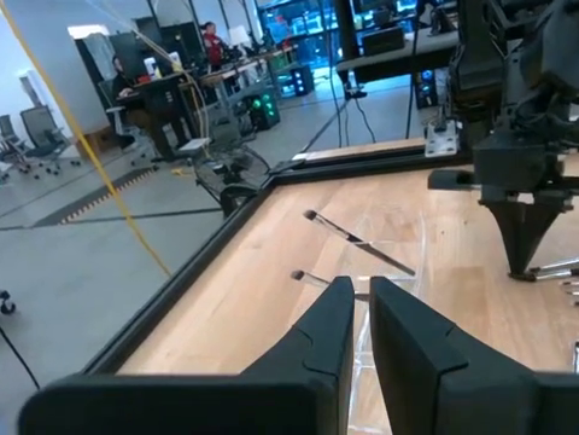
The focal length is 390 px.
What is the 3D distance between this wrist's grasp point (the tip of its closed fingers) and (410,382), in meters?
0.04

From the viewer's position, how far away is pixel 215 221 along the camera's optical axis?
2.79 metres

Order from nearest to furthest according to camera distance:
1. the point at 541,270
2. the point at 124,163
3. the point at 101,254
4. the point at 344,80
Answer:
the point at 541,270
the point at 344,80
the point at 101,254
the point at 124,163

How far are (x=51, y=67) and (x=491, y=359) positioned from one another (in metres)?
5.82

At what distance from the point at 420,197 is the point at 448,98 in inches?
7.12

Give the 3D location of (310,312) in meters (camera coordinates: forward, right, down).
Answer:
(0.082, 0.005, 0.020)

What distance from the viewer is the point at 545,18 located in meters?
0.28

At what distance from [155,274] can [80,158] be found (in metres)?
3.84

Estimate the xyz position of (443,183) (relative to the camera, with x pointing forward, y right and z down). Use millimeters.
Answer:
(396, 160, -36)

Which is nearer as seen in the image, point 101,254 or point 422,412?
point 422,412

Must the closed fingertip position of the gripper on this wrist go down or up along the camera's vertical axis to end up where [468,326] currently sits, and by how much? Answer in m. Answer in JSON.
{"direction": "down", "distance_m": 0.073}

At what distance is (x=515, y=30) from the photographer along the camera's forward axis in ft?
1.04

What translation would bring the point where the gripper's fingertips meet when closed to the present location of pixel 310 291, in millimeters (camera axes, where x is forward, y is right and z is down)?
(316, 5, 61)

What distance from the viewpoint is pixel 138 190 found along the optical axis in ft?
13.26

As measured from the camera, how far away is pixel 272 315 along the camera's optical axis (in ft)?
1.33

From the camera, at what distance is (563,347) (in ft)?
0.90

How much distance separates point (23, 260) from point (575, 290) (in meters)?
3.58

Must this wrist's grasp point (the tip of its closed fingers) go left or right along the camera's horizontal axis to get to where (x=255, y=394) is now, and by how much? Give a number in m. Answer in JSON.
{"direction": "left", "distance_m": 0.022}

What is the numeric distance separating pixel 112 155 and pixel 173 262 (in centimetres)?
330.4

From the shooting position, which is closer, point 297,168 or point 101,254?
point 297,168

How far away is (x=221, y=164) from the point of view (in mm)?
2776

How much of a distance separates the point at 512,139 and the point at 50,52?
567.9 cm

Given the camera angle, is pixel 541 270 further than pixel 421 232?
No

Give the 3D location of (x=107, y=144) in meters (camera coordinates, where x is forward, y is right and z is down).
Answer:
(5.140, -2.296, -0.928)

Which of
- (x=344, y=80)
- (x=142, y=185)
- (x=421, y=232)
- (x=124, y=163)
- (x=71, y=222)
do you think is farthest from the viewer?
(x=124, y=163)

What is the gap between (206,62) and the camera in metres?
4.33

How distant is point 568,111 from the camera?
292 mm
